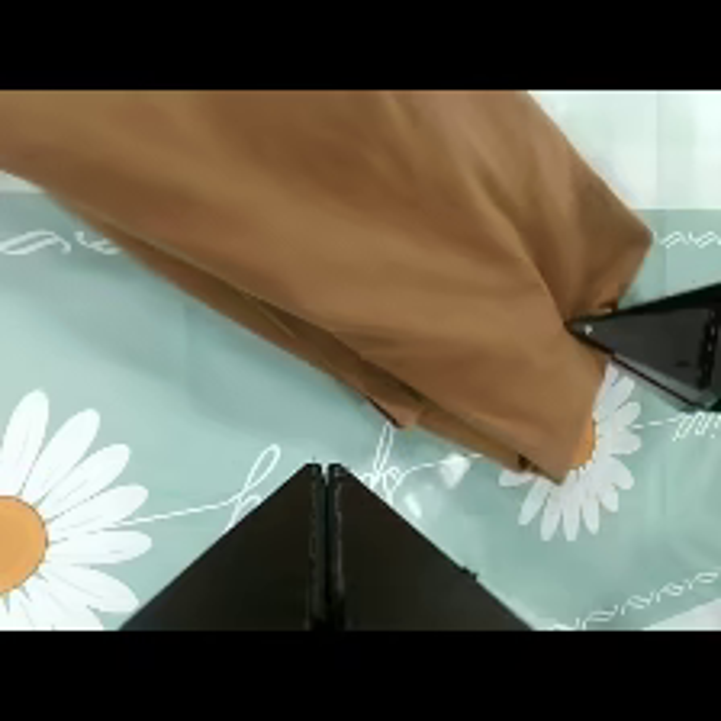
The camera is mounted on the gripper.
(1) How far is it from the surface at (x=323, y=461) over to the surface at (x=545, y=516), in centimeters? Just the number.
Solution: 15.2
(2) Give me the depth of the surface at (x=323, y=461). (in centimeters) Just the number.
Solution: 36.5
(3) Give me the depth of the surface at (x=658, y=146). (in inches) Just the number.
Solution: 18.7
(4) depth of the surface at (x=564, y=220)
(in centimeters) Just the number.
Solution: 42.7
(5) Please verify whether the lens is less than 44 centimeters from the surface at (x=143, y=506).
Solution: Yep.
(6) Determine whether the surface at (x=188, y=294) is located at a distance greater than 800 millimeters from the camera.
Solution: Nope.
